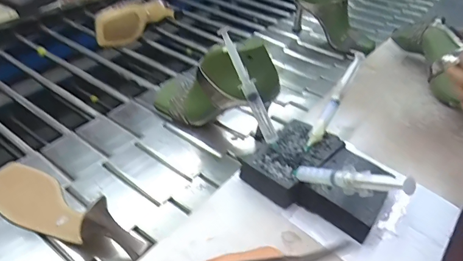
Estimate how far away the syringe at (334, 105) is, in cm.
54.9
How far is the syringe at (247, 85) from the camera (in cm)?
49.9
